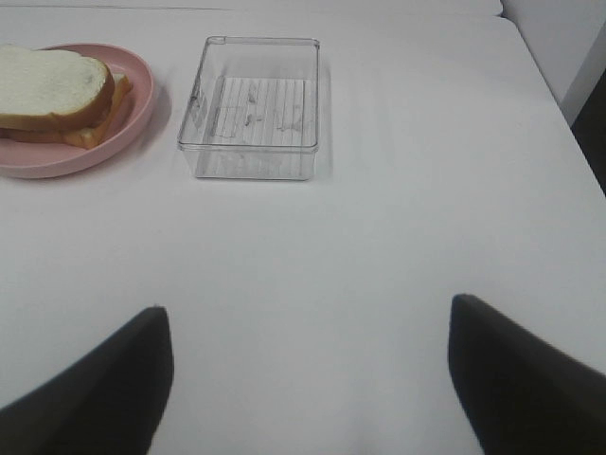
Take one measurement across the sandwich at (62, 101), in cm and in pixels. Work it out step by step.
Real span ≈ 10.0 cm
Edges: (58, 142), (67, 52)
Apparent span = √((67 - 58)² + (142 - 52)²) = 90 px
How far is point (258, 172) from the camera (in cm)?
46.8
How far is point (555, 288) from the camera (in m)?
0.40
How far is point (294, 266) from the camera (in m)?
0.41
